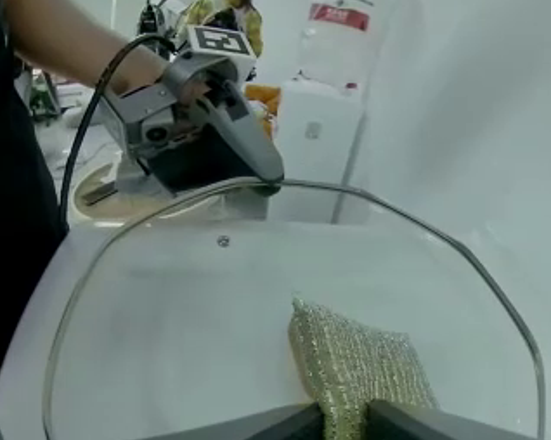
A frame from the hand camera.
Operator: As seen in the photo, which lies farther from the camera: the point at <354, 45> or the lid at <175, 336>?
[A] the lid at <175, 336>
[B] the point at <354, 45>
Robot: B
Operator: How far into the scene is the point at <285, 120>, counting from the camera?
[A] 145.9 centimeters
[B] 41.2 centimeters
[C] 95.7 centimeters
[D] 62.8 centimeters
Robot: C
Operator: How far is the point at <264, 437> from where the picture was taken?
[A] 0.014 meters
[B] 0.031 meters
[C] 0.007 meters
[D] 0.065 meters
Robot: D
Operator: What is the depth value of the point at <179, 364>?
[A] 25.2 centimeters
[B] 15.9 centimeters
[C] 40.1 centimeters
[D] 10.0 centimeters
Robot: B
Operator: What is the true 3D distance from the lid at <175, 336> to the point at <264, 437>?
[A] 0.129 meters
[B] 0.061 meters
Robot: A
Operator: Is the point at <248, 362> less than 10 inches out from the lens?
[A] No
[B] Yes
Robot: B
